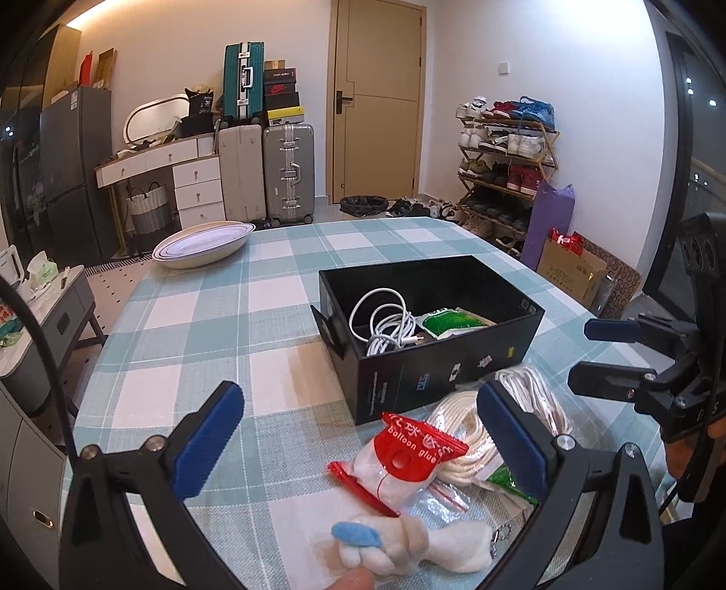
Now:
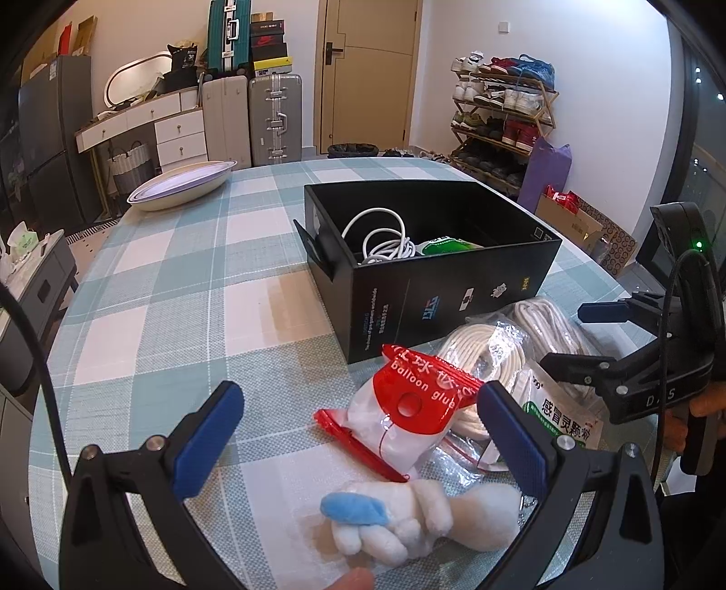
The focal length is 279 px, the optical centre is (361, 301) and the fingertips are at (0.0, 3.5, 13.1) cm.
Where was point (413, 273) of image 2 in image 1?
[407, 358]
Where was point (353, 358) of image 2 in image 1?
[360, 421]
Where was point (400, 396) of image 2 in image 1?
[394, 453]
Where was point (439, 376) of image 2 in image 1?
[424, 438]
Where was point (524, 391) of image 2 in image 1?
[490, 460]
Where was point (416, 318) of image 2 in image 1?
[411, 389]
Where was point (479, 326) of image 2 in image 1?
[466, 392]
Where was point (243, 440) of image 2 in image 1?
[270, 482]
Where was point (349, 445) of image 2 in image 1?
[354, 489]
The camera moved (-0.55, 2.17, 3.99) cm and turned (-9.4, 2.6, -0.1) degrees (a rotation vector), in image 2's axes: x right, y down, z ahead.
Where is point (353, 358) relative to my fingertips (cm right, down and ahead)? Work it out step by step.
In image 1: (360, 421)
Lens distortion: too large to triangulate
Depth by eye ≈ 16.9 cm
Right of the camera = (x - centre x) × depth / focal length = (353 - 361) × 16.9 / 279 = -0.5 cm
Down from the camera = (y - centre y) × depth / focal length = (358 - 301) × 16.9 / 279 = 3.5 cm
From the fingertips = (right, down, depth) - fingertips = (-0.5, 3.5, 16.9) - (0.0, 3.5, 13.1) = (-0.5, 0.0, 3.8) cm
Would the fingertips close on that exact spot? no
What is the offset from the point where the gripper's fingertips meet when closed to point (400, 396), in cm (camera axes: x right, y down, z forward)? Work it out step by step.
In image 1: (394, 453)
Lens distortion: too large to triangulate
Depth by eye ≈ 12.6 cm
Right of the camera ≈ 1.9 cm
Down from the camera ≈ 4.5 cm
From the fingertips = (right, down, depth) - fingertips = (1.9, 4.5, 12.6) - (0.0, 3.5, 13.1) = (1.9, 1.0, -0.5) cm
Would the fingertips close on that exact spot? yes
